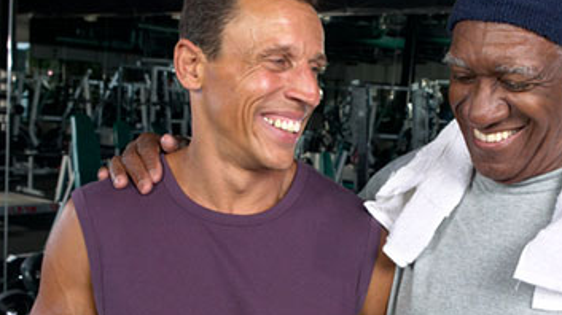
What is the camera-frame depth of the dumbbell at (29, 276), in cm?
418.4
